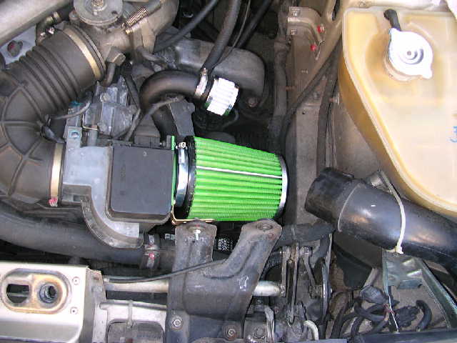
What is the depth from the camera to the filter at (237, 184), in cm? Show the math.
Edges: (174, 180), (287, 180)
Physical span across the line of sight ≈ 17.8 cm
Span in the image = 287 − 174 = 113 px
Focal length ≈ 490 px
Distance from the camera = focal length × physical span ÷ span in the image = 490 × 17.8 ÷ 113 = 77.2 cm
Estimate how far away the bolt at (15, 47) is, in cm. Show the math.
Edges: (14, 39), (14, 57)
Physical span across the line of sight ≈ 2.9 cm
Span in the image = 57 − 39 = 18 px
Distance from the camera = focal length × physical span ÷ span in the image = 490 × 2.9 ÷ 18 = 78.9 cm
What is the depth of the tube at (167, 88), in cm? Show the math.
Edges: (139, 93), (199, 78)
Physical span across the line of sight ≈ 10.1 cm
Span in the image = √((199 − 139)² + (93 − 78)²) = 62 px
Distance from the camera = focal length × physical span ÷ span in the image = 490 × 10.1 ÷ 62 = 79.8 cm
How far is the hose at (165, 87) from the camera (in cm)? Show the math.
Edges: (139, 93), (199, 78)
Physical span across the line of sight ≈ 10.1 cm
Span in the image = √((199 − 139)² + (93 − 78)²) = 62 px
Distance from the camera = focal length × physical span ÷ span in the image = 490 × 10.1 ÷ 62 = 79.8 cm
